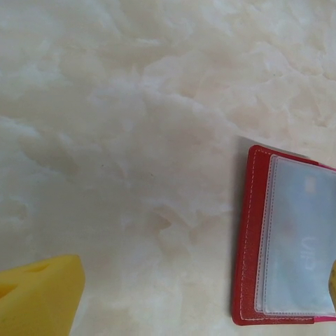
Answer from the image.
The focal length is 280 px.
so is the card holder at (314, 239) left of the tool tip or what no
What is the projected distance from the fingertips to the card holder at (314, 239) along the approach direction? 7.0 cm
